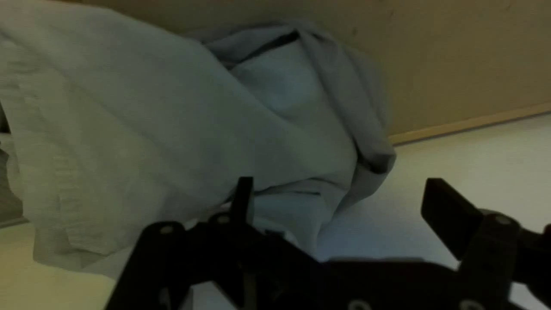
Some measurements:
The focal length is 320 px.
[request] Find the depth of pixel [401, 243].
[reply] Close to 33.6 centimetres.
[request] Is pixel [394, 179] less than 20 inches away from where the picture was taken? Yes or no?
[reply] Yes.
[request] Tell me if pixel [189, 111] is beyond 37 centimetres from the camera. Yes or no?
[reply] No.
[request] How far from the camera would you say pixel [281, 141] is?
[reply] Maybe 26.6 centimetres.
